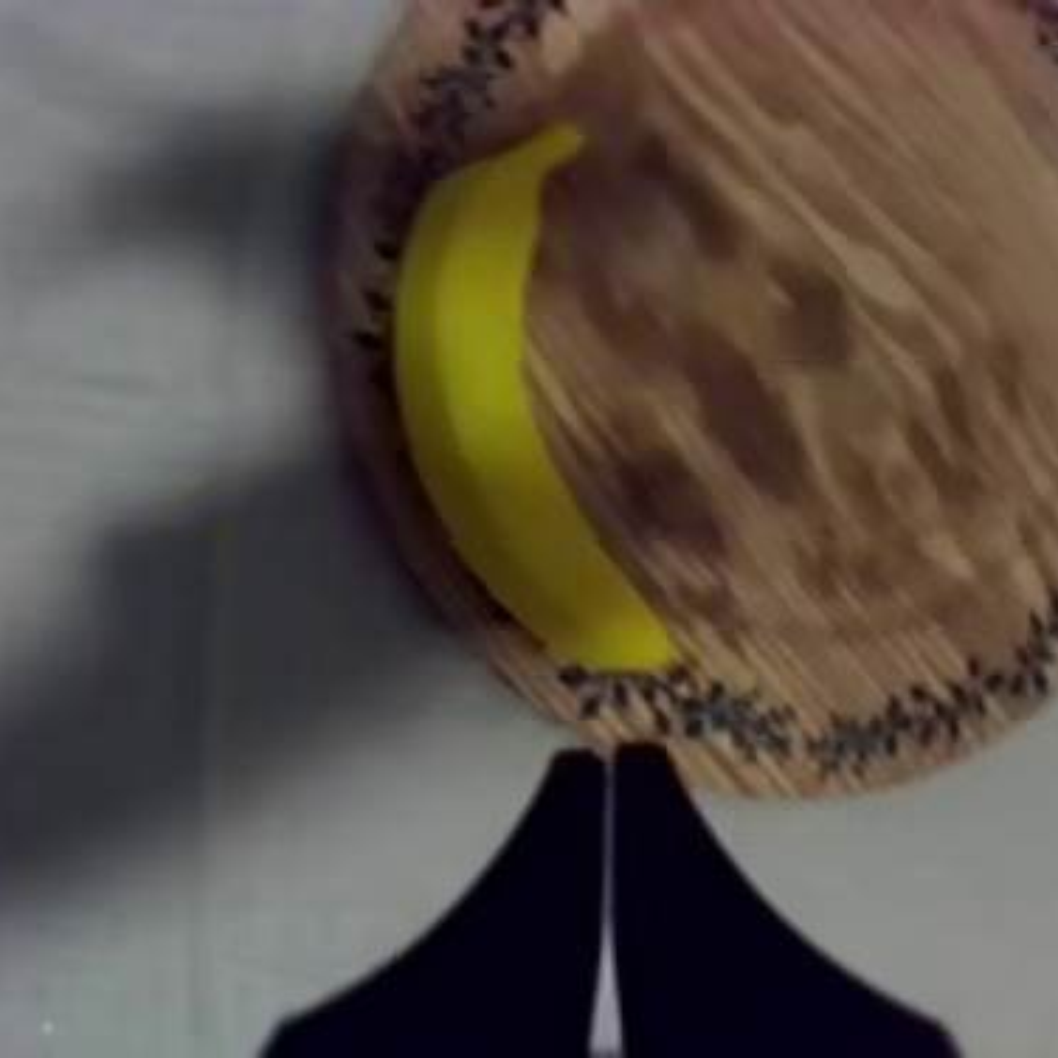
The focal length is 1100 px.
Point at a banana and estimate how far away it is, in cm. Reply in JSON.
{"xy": [488, 423], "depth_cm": 25.0}
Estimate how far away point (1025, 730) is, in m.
0.36
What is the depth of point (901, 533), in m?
0.33
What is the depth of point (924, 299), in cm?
32.7
